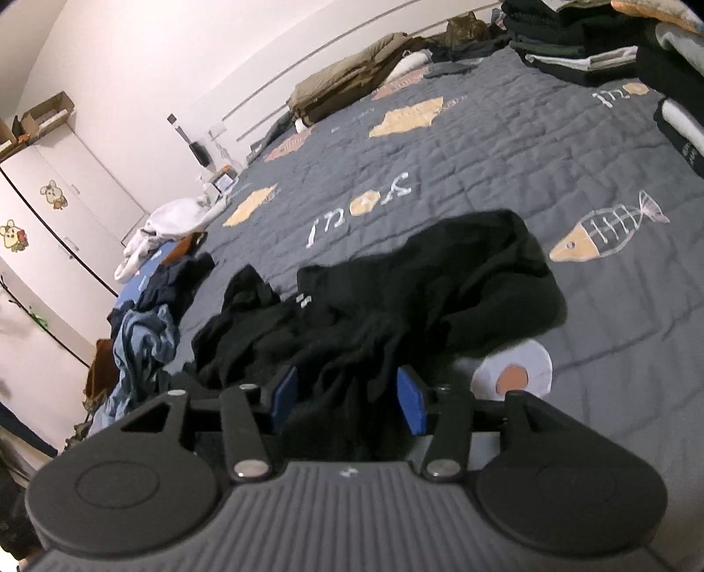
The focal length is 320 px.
### How big is the depth gap between point (210, 46) and point (394, 56), in cm? Reply in plain English.
The range offset of point (210, 46) beyond point (394, 56) is 20.8 cm.

### Tell me the distance from the viewpoint to point (564, 476). Measure in cm. Reply in plain English.
Measured from the camera, point (564, 476) is 4.5 cm away.

### Of point (289, 67) and point (142, 256), is the latter farther from the camera? Yes or no?
No.

### Give the depth of point (335, 352) relative to the camera. Measure in cm. Reply in plain English.
In this image, the depth of point (335, 352) is roughly 22.0 cm.

### Estimate how far from the lens point (325, 114) is. Measure in cm. Reply in plain English.
Along the camera's viewing axis, point (325, 114) is 129.6 cm out.

